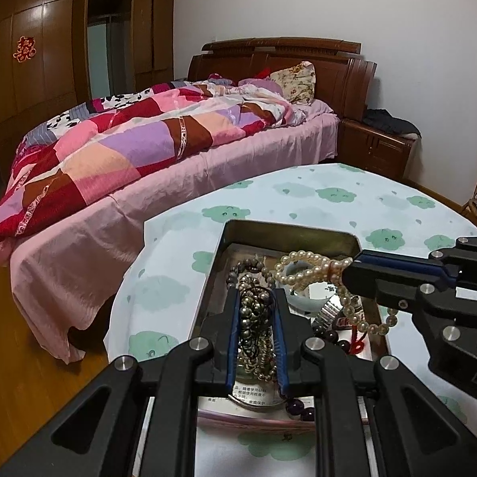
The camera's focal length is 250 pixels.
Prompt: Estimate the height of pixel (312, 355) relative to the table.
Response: It's 12.0 cm up.

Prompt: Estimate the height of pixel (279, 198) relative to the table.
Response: It's 0.0 cm up.

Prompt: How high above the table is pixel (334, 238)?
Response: Its height is 2.8 cm.

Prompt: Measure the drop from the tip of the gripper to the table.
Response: The drop is 8.7 cm.

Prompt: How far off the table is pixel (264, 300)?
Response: Its height is 10.4 cm.

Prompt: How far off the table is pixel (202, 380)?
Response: It's 11.9 cm up.

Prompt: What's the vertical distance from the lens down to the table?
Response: The camera is at 19.6 cm.

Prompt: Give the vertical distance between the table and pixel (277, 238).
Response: It's 1.8 cm up.

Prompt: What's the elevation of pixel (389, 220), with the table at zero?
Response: Its height is 0.0 cm.

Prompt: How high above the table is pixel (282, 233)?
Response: Its height is 2.6 cm.

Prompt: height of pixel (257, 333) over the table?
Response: It's 9.0 cm up.

